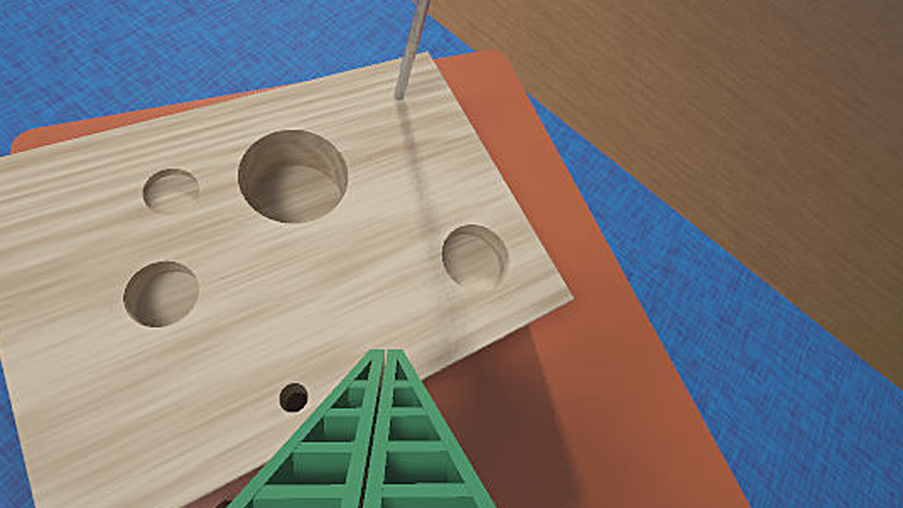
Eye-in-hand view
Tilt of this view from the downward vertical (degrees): 25 degrees
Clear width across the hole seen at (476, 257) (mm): 29 mm
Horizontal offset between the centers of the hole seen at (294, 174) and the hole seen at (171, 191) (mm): 45 mm
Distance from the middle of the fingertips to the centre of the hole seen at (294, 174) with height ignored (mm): 87 mm
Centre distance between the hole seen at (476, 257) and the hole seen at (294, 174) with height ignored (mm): 80 mm
